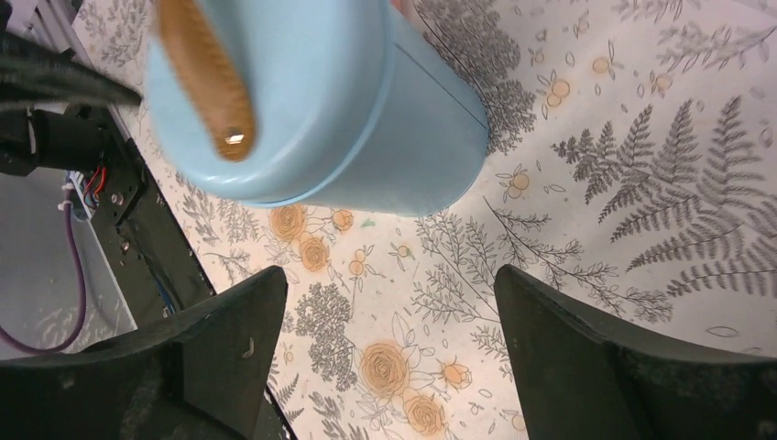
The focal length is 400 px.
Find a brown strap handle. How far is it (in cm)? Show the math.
Position in the image: (209, 78)
Endpoints: (184, 89), (231, 63)
Size in the image = √((231 − 184)² + (89 − 63)²) = 54 px
Physical size ≈ 1.8 cm
Distance from the camera = focal length × physical size / size in the image = 400 × 1.8 / 54 = 13.3 cm
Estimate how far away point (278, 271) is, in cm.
14.2
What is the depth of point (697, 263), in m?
0.204
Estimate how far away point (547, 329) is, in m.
0.100
